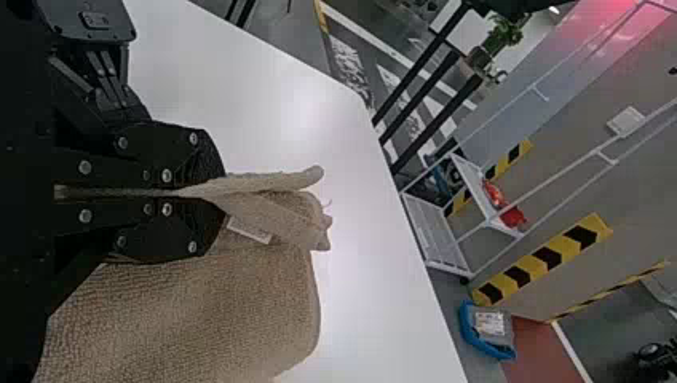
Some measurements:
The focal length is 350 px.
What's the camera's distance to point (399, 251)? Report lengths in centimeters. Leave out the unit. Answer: 48
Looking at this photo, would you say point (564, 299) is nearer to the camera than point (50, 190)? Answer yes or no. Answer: no
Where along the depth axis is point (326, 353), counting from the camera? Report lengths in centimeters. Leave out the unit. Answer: 31
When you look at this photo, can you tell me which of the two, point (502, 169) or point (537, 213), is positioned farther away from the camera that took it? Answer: point (502, 169)
